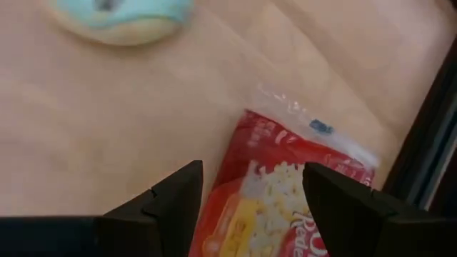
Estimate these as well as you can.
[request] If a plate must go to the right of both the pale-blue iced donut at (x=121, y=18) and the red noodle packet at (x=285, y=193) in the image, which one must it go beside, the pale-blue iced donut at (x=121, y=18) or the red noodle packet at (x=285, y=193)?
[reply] the red noodle packet
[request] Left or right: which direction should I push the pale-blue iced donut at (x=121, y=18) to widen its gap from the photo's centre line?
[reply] left
